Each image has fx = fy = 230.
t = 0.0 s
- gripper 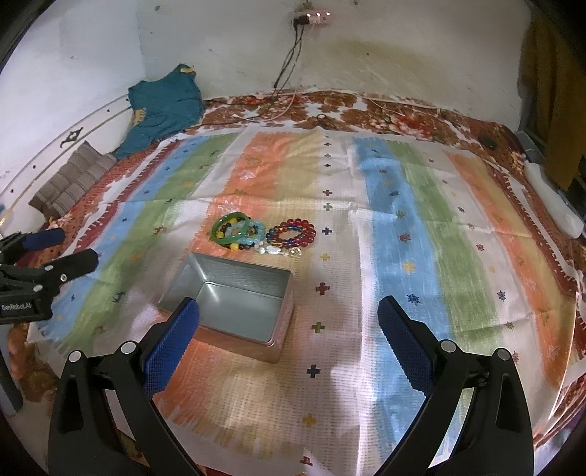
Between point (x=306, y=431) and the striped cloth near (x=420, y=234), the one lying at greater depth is the striped cloth near (x=420, y=234).
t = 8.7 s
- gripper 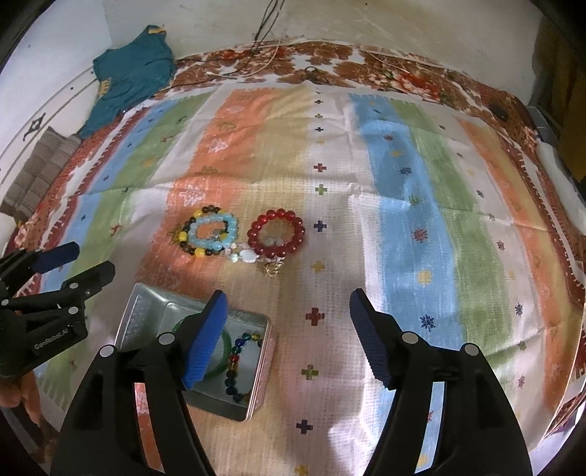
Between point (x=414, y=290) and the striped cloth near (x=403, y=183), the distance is six inches.
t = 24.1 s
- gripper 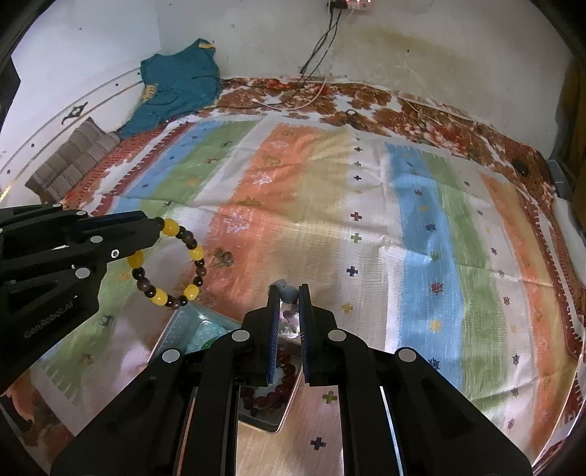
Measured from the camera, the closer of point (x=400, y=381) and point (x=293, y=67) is point (x=400, y=381).
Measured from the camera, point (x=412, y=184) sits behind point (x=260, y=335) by fourteen inches.
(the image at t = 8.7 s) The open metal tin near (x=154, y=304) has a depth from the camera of eight inches.
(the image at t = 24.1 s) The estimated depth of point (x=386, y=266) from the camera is twelve inches.
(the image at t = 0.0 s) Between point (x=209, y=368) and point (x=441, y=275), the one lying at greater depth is point (x=441, y=275).
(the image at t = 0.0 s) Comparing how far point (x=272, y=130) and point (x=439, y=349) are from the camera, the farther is point (x=272, y=130).
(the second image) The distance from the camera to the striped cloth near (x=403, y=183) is twelve inches.
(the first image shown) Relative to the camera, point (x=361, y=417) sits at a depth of seven inches.
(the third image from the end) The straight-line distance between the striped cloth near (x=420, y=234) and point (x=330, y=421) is thirteen inches.
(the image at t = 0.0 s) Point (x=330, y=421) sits seven inches from the camera.
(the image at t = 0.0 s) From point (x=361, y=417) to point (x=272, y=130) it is thirty inches.
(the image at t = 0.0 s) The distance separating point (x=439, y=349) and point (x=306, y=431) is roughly seven inches.
